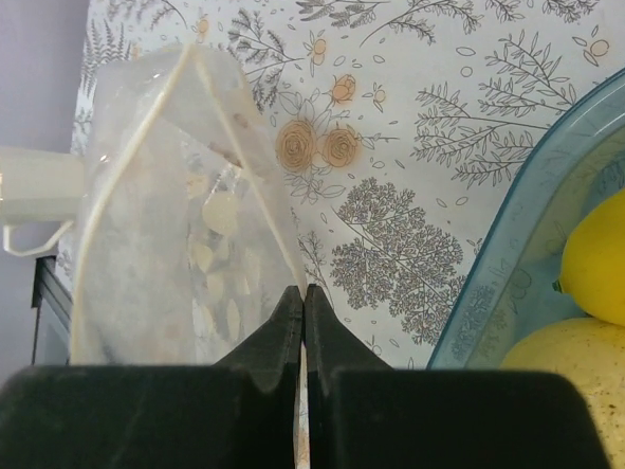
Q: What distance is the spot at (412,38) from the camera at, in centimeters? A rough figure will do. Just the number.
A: 25
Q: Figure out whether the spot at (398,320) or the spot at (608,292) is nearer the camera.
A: spot at (608,292)
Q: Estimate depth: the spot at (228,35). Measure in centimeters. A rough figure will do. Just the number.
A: 35
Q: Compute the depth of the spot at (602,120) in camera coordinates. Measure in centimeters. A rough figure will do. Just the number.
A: 14
